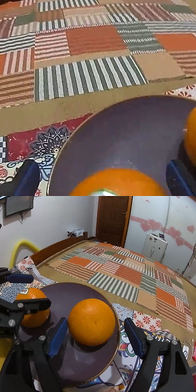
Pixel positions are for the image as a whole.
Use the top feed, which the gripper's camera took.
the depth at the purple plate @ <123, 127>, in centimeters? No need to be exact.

18 centimeters

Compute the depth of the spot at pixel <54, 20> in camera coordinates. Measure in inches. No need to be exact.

30 inches

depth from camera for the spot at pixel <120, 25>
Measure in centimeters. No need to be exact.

73 centimeters

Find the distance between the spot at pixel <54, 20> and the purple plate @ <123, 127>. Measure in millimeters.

712 millimeters

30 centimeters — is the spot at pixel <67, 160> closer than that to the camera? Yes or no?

yes

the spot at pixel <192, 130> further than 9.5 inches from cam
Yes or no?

no

